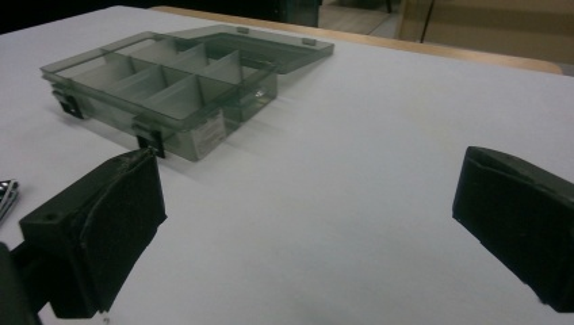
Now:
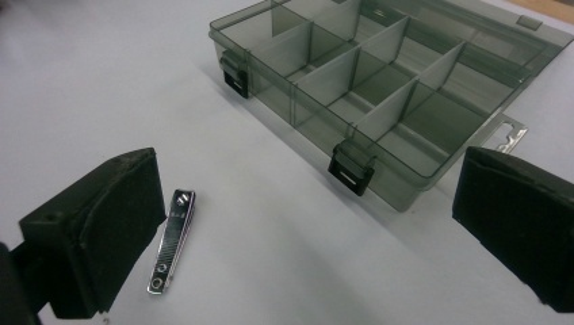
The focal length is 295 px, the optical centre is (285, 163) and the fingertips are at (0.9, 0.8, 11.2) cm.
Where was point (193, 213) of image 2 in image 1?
[15, 197]
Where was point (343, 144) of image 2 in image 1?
[135, 120]
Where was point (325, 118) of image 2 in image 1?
[122, 107]
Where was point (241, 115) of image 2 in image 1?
[77, 131]
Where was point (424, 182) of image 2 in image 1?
[182, 124]
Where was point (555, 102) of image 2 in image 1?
[320, 82]
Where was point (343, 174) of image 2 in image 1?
[150, 146]
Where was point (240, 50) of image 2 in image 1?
[65, 81]
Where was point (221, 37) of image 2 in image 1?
[51, 75]
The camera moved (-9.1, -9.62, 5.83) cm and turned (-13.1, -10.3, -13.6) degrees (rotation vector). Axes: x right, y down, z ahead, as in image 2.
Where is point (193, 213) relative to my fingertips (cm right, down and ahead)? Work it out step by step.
Match in image 1: (15, 197)
Lens distortion: small
Corrected for the turn = (15, 197) rotated by (13.1, 10.3, 13.6) degrees = (102, 78)
Parallax in y = 78 - 213 = -135 px
Pixels from centre = 78 - 163 = -85 px
Depth = (focal length * move down - pixels from centre * move ahead) / parallax = (295 * (-9.62) - (-85) * 5.83) / (-135) = (-2837.9 - (-495.55)) / (-135) = -2342.35 / (-135) = 17.4 cm
Right of the camera = (x - centre x) * depth / focal length = (193 - 285) * 17.4 / 295 = -5.4 cm
Down from the camera = (y - centre y) * depth / focal length = (213 - 163) * 17.4 / 295 = 2.9 cm
Offset = (right, down, depth) - fingertips = (-5.4, 2.9, 17.4) - (0.9, 0.8, 11.2) = (-6.3, 2.1, 6.2) cm
Between the fingers? no
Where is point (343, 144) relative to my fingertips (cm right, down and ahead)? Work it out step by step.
Match in image 1: (135, 120)
Lens distortion: small
Corrected for the turn = (135, 120) rotated by (13.1, 10.3, 13.6) degrees = (210, 25)
Parallax in x = 210 - 343 = -133 px
Pixels from centre = 210 - 285 = -75 px
Depth = (focal length * move right - pixels from centre * move ahead) / parallax = (295 * (-9.1) - (-75) * 5.83) / (-133) = (-2684.5 - (-437.25)) / (-133) = -2247.25 / (-133) = 16.9 cm
Right of the camera = (x - centre x) * depth / focal length = (343 - 285) * 16.9 / 295 = 3.3 cm
Down from the camera = (y - centre y) * depth / focal length = (144 - 163) * 16.9 / 295 = -1.1 cm
Offset = (right, down, depth) - fingertips = (3.3, -1.1, 16.9) - (0.9, 0.8, 11.2) = (2.4, -1.9, 5.7) cm
Between the fingers? no
